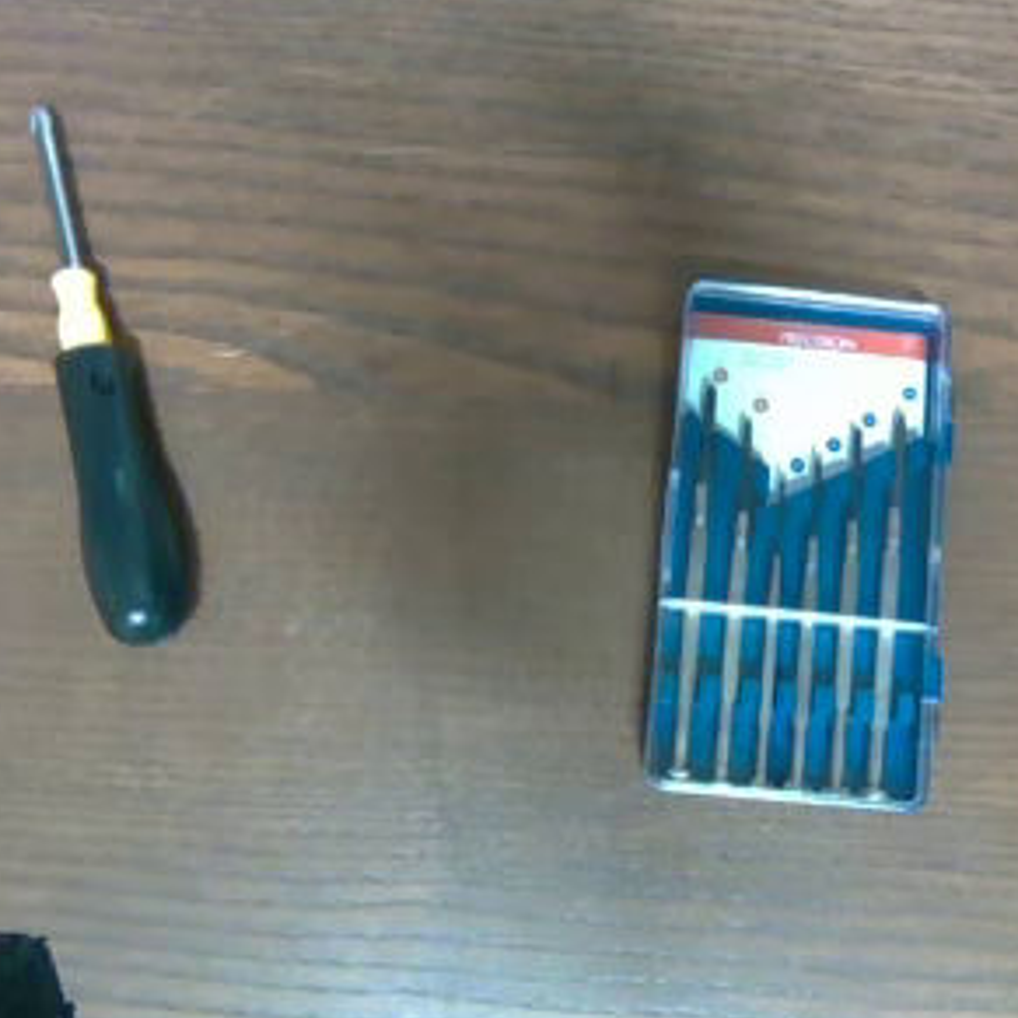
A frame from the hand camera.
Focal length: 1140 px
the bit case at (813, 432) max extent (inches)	5.3
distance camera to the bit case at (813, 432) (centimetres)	30.1
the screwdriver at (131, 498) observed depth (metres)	0.277
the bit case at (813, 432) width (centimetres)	7.2
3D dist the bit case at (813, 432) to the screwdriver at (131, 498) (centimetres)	17.3
